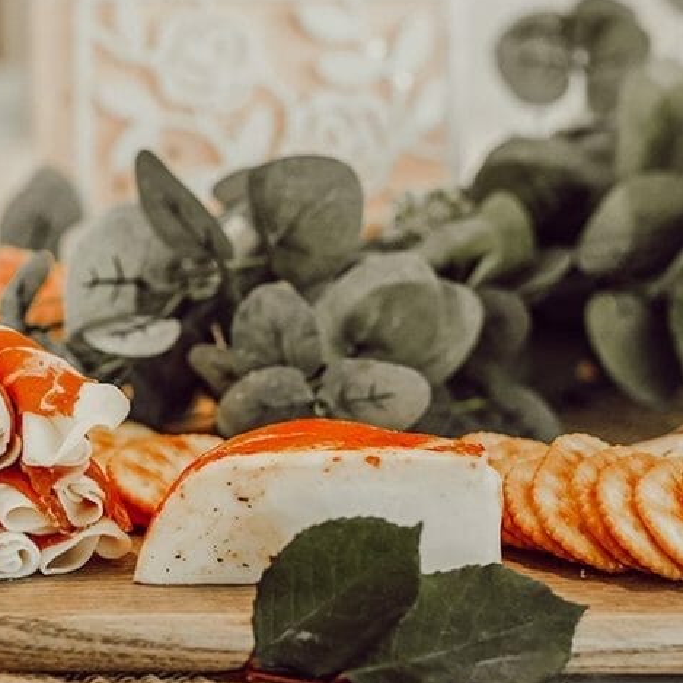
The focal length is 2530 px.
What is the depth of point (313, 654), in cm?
70.0
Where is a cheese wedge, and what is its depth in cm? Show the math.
Location: (321, 491)
Endpoints: (153, 517), (495, 479)
Apparent span = √((495 - 153)² + (517 - 479)²) = 344 px
Real span ≈ 10.0 cm
Depth = focal length × real span / apparent span = 2530 × 10.0 / 344 = 73.5 cm
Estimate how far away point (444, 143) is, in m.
1.17
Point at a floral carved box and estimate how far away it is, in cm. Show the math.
Location: (243, 64)
Endpoints: (35, 61), (450, 67)
Apparent span = √((450 - 35)² + (67 - 61)²) = 415 px
Real span ≈ 19.4 cm
Depth = focal length × real span / apparent span = 2530 × 19.4 / 415 = 118.3 cm
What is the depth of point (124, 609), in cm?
73.2
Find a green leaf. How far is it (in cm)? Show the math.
Location: (469, 635)
Endpoints: (344, 674), (583, 606)
Apparent span = √((583 - 344)² + (674 - 606)²) = 248 px
Real span ≈ 6.7 cm
Depth = focal length × real span / apparent span = 2530 × 6.7 / 248 = 68.4 cm
